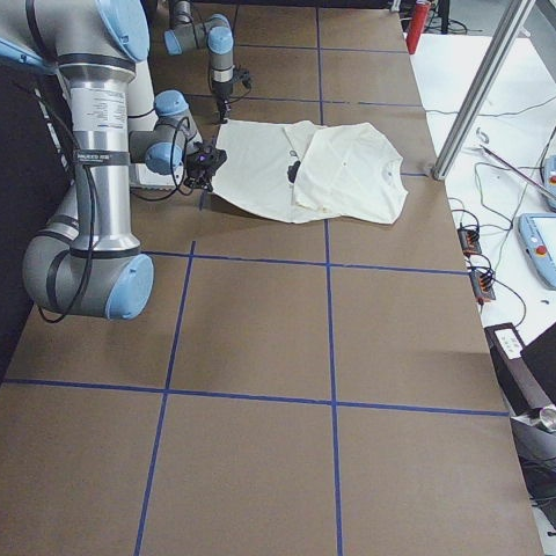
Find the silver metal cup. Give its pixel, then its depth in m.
(551, 421), 1.056 m
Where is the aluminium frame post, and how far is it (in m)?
(475, 102), 1.194 m
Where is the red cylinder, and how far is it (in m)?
(415, 30), 2.008 m
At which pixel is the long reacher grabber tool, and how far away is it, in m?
(550, 192), 1.492 m
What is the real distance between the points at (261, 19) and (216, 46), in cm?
91.3
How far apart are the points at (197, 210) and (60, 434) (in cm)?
73.3
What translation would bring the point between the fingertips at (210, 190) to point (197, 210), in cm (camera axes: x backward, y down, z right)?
-7.6, 4.8, -4.7
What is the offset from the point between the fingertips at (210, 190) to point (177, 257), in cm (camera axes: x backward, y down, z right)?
3.1, 20.2, -9.2
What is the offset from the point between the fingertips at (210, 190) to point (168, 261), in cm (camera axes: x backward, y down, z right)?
4.0, 21.2, -11.7
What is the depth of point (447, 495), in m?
0.893
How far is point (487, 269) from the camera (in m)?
1.290
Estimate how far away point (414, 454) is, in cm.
94.0
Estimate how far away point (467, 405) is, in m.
0.999
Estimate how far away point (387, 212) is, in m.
1.339
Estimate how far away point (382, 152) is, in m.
1.502
